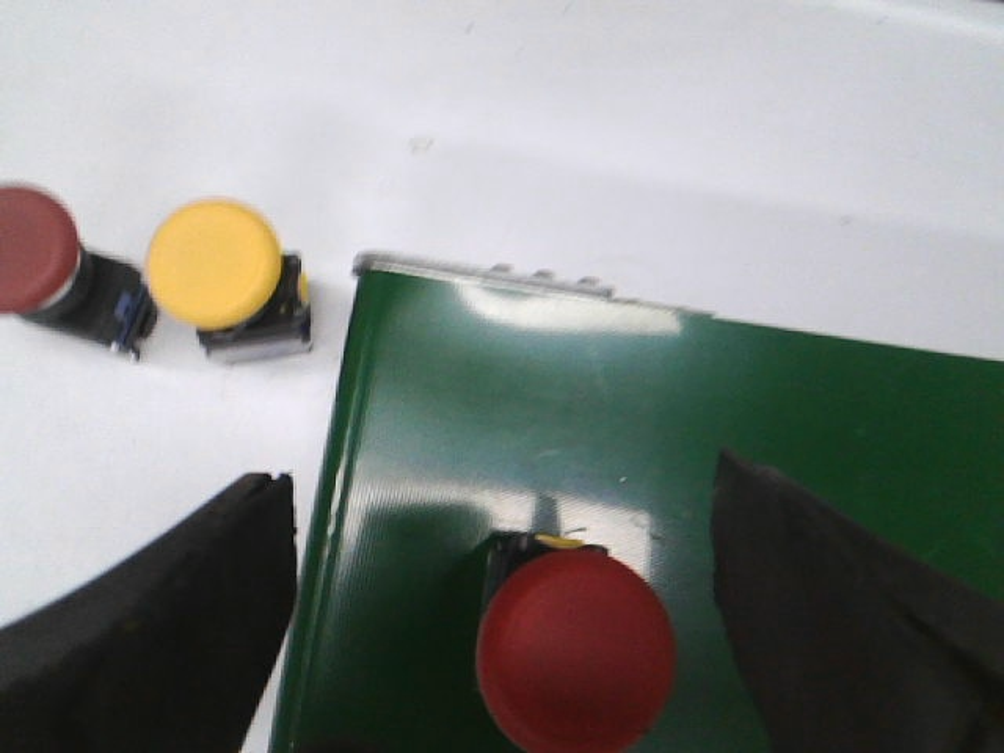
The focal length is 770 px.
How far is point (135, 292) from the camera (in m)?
0.276
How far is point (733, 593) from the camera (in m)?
0.110
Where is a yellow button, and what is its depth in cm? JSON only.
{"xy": [214, 262], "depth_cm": 22.5}
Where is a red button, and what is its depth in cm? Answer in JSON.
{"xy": [576, 643], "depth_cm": 14.4}
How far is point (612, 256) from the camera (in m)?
0.315
